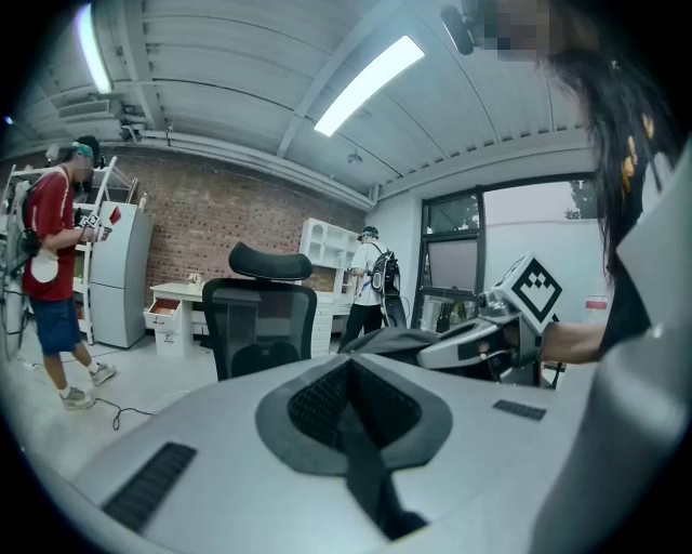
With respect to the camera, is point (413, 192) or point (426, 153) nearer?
point (426, 153)

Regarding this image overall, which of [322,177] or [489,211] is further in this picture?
[322,177]

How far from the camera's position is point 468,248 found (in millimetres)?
1839

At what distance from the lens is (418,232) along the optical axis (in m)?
2.343

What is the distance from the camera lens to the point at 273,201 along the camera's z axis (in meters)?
2.130

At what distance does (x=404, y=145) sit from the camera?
1.670 metres

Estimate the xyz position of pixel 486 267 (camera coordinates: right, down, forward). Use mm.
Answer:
(1685, -94, 1627)

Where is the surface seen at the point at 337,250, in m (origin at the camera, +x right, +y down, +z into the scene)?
(-0.144, -0.403, 2.591)

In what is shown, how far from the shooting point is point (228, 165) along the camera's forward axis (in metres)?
1.704

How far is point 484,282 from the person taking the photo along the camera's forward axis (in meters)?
1.625

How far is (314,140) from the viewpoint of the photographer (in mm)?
1757

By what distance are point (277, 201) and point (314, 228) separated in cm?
68.8

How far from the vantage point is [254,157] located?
1.653m

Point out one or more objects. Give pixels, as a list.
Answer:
- thin dark strap [362, 456]

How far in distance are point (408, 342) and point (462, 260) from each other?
7.455 ft

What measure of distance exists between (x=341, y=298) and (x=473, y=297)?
1708 mm

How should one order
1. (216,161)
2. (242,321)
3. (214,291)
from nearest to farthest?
1. (214,291)
2. (242,321)
3. (216,161)

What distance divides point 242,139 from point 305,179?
1.092 m
